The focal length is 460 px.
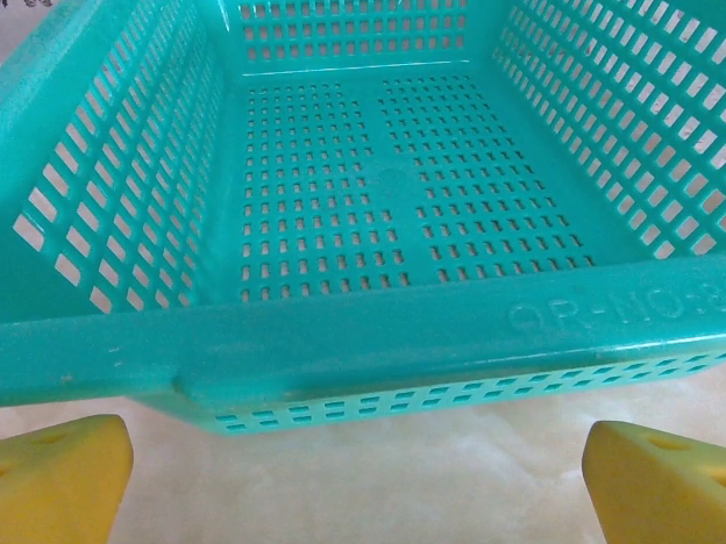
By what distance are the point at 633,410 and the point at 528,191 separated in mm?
126

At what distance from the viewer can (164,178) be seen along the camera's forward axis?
191 mm

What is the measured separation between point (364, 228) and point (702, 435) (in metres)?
0.160

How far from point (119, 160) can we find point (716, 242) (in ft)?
0.735

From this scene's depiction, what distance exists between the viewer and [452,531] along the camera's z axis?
0.143 meters

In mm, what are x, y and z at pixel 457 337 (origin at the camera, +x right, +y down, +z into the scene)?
(15, 10, 71)

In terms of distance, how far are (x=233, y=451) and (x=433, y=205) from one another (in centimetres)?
15.5

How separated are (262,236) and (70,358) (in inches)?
6.46

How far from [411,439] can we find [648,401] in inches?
3.63

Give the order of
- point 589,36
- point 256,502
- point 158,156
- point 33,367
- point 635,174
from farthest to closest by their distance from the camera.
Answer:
1. point 589,36
2. point 635,174
3. point 158,156
4. point 256,502
5. point 33,367

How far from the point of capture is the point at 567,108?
0.264 m

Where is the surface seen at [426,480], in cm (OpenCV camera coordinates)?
(2.1, 7.0, 15.4)

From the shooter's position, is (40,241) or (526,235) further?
(526,235)

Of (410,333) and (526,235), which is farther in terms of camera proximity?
(526,235)

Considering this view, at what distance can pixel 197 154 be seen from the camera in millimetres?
234

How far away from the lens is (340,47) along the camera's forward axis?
0.342 m

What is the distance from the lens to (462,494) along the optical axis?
0.495 ft

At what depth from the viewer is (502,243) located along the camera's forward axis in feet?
0.739

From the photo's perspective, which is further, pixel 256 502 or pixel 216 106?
pixel 216 106

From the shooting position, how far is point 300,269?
216 millimetres

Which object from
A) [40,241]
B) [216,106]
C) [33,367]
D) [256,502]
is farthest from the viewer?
[216,106]

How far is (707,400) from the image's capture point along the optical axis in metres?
0.174

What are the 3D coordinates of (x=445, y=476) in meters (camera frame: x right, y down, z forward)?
(0.028, 0.069, 0.155)
